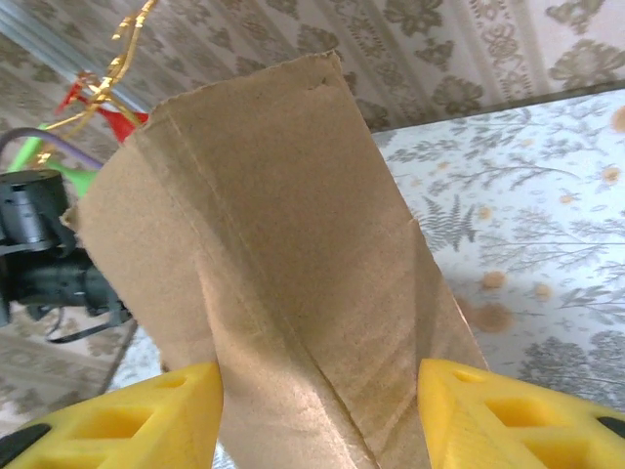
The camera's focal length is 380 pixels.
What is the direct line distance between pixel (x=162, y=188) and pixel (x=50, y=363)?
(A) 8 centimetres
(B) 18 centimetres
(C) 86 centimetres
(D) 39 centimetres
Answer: (C)
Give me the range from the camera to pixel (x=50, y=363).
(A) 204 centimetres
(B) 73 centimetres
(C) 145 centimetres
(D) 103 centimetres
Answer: (B)
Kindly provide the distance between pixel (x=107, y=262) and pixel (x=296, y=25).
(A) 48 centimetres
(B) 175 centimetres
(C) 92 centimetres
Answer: (A)
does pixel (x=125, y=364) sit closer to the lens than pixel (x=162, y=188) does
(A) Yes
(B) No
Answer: (B)
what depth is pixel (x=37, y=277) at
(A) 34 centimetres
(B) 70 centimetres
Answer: (A)
